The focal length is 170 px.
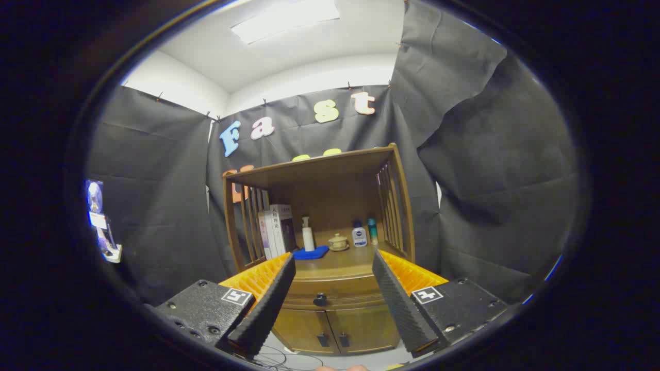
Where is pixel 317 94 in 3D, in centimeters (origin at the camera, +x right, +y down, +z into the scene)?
(-16.3, -103.6, 135.0)

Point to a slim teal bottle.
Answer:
(372, 230)

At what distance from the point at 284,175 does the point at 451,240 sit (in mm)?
1067

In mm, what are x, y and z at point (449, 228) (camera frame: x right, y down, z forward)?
(749, 298, 865)

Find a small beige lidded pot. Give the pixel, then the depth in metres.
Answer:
[338,241], 0.718 metres

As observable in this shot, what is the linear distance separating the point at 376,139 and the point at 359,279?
115.1 cm

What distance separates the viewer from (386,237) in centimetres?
73.0

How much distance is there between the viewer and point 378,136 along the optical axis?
1.24 m

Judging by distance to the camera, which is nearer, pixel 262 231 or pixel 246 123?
pixel 262 231

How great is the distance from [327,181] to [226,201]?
523 millimetres

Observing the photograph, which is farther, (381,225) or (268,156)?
(268,156)

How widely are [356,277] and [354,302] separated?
0.313 feet

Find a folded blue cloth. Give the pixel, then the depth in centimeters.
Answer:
[312,254], 64.7 centimeters

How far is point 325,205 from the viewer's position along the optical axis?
844mm

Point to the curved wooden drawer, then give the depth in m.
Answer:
(335, 292), 0.365 m

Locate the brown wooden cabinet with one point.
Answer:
(330, 314)

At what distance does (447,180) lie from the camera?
827 mm

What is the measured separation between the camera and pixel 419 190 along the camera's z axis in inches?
43.47

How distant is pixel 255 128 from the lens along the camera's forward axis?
128.0 cm

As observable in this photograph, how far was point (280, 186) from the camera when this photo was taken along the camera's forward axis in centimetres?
78.4

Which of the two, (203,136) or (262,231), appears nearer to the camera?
(262,231)

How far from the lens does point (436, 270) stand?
0.93 metres
